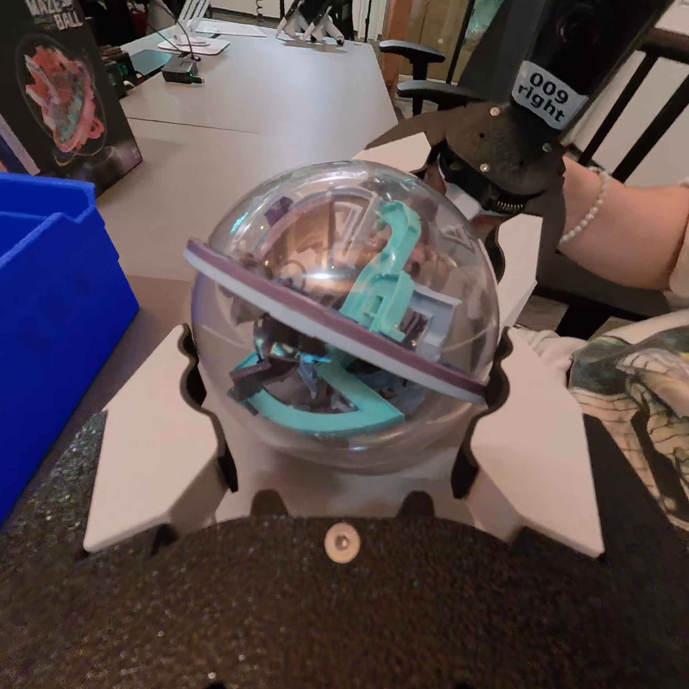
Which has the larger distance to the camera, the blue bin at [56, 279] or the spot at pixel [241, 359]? blue bin at [56, 279]
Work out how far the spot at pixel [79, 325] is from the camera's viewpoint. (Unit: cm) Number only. 19.0
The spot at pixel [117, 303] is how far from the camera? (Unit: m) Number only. 0.225
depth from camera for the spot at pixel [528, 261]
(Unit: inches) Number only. 6.7
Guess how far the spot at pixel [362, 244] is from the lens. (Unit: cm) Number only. 10.4
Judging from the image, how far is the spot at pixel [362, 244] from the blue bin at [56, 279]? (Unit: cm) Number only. 18.3
